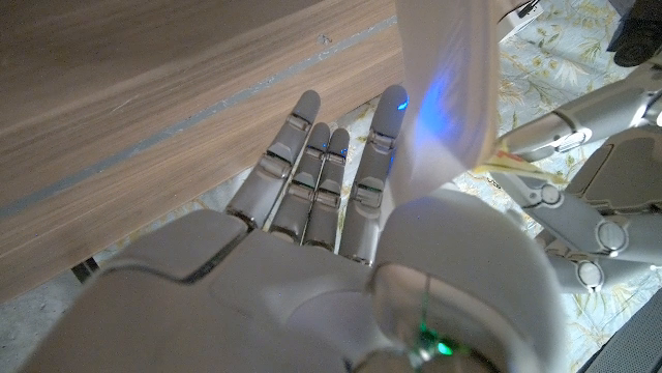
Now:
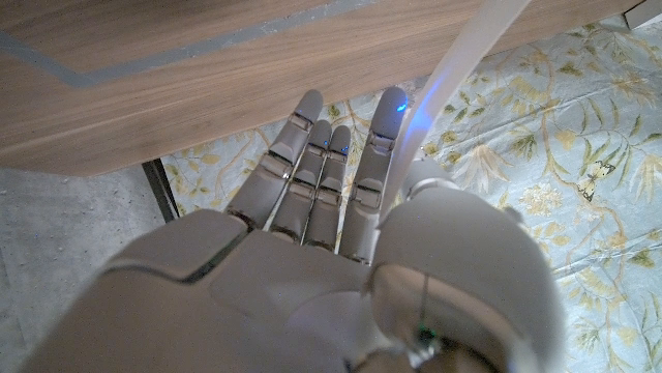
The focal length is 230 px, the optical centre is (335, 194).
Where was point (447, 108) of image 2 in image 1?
hidden
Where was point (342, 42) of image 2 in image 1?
[254, 117]
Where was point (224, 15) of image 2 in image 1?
[126, 133]
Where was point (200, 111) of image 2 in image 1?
[126, 206]
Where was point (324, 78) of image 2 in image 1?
[248, 144]
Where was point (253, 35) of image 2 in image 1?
[162, 137]
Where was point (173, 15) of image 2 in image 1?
[70, 148]
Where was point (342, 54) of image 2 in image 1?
[258, 124]
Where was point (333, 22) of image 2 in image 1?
[238, 107]
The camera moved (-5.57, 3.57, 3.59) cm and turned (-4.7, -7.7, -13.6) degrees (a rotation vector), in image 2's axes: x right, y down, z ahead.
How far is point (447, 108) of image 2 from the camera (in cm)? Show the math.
In image 1: hidden, so can't triangulate
Estimated depth ≈ 52.5 cm
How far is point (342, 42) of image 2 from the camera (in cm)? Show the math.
In image 1: (254, 117)
Lens distortion: small, but non-square pixels can throw off triangulation
Estimated depth ≈ 32.6 cm
